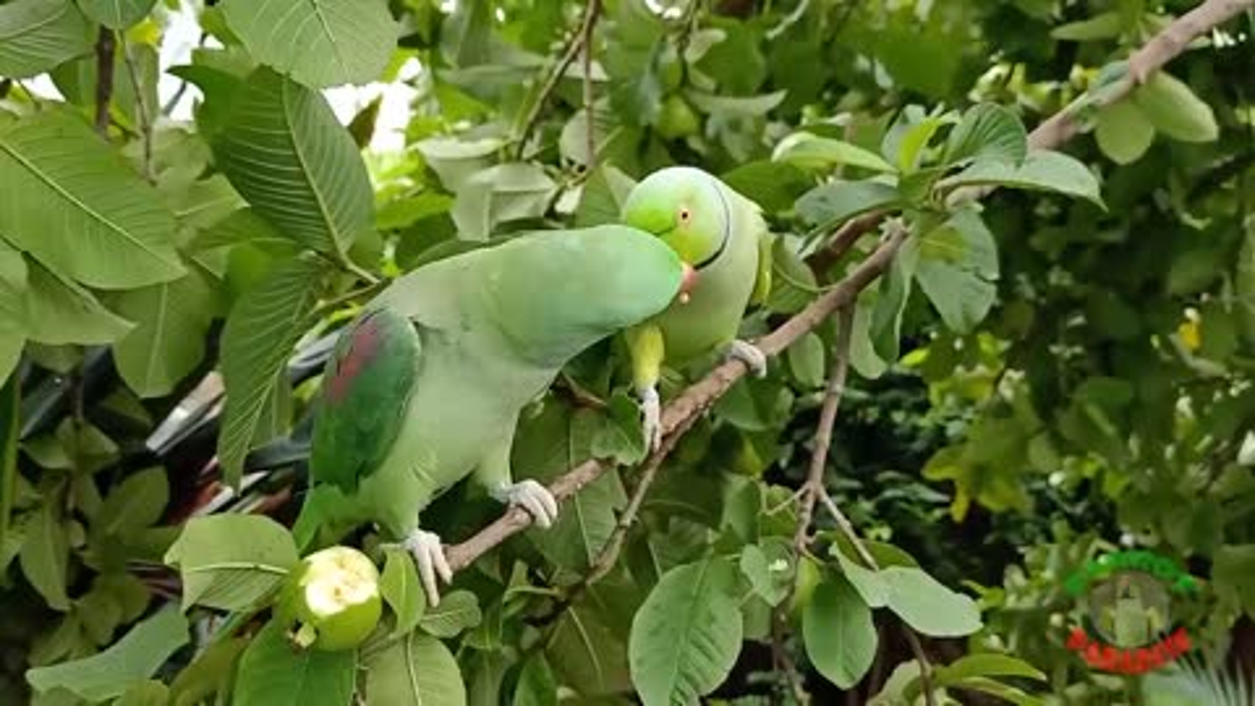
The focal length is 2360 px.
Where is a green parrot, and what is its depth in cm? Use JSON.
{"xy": [466, 377], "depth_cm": 121.9}
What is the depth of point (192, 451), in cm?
196.9
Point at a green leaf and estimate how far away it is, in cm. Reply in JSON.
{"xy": [262, 351], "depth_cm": 140.0}
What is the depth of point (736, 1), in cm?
207.3
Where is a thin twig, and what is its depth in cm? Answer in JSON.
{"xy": [139, 105], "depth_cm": 152.9}
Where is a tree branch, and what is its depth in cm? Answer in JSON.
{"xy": [691, 398], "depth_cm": 133.8}
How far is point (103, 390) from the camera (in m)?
1.858
